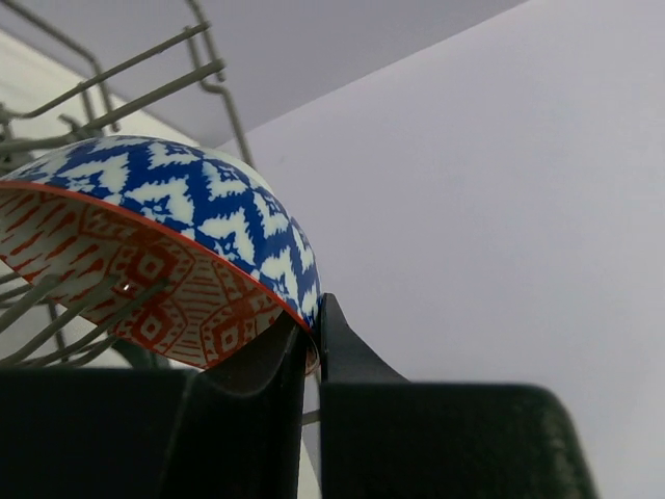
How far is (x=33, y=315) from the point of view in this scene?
0.748ft

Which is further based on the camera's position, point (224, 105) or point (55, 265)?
point (224, 105)

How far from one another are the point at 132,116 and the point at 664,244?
0.645 meters

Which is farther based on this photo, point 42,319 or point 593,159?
point 593,159

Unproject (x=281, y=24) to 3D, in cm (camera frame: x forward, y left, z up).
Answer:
(41.2, 5.1, 23.2)

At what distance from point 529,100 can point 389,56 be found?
19.5 centimetres

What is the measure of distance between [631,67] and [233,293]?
598mm

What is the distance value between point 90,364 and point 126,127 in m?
0.260

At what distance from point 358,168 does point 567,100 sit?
0.285m

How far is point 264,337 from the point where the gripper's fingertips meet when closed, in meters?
0.052

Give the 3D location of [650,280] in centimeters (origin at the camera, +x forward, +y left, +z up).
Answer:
(50.3, -40.1, -3.5)

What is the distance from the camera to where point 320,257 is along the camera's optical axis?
23.17 inches

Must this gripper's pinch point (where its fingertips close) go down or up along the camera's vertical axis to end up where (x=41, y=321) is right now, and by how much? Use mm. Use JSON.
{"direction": "down", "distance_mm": 22}

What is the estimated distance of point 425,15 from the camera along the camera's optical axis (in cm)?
48.7

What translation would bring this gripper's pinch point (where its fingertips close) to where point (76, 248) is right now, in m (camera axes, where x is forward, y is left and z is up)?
(0.007, 0.093, 0.019)

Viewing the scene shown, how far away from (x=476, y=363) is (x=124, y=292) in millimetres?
487

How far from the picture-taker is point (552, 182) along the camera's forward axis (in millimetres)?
528

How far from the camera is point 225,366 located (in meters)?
0.081

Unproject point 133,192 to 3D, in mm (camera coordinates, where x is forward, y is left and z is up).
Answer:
(92, 45, 14)

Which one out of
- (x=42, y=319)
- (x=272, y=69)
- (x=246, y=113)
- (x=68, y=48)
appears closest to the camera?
(x=42, y=319)

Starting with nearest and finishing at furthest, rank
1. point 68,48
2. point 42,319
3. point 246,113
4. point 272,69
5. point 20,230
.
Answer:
point 20,230, point 42,319, point 68,48, point 272,69, point 246,113

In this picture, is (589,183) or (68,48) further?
(589,183)

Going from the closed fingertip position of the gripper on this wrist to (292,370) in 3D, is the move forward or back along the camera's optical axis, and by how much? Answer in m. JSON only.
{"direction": "back", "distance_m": 0.071}

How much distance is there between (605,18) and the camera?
1.695 ft

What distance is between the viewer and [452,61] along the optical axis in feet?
1.815

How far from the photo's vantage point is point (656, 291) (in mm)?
502

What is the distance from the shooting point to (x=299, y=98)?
57.0cm
